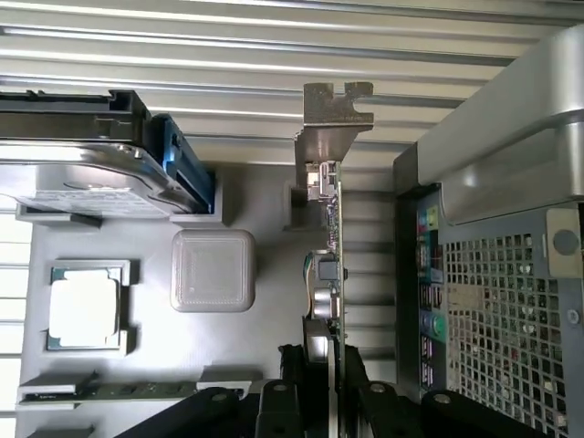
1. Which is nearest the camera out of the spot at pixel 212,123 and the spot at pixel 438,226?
the spot at pixel 438,226
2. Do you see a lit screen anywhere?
no
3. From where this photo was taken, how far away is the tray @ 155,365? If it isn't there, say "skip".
25.2 cm
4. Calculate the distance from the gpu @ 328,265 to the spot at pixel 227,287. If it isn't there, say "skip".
4.1 cm
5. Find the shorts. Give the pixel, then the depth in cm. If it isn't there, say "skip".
skip
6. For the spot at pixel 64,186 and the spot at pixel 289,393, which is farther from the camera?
the spot at pixel 64,186
